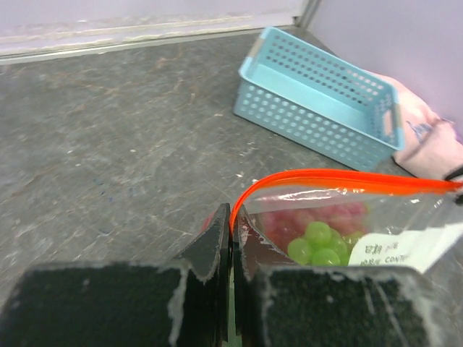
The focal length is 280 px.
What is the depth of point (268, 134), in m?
0.50
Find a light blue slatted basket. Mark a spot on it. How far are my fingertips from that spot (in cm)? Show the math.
Where the fingertips would meet: at (231, 209), depth ≈ 14.9 cm
Light blue slatted basket: at (299, 92), depth ≈ 60.7 cm
Ahead = object depth - fingertip depth = 60.7 - 14.9 = 45.8 cm
Right of the fingertips ≈ 14.0 cm
Down from the fingertips ≈ -19.3 cm
Total distance = √(ahead² + right² + down²) = √(45.8² + 14.0² + (-19.3)²) = 51.6 cm
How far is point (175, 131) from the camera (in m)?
0.44
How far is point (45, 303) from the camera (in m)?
0.03
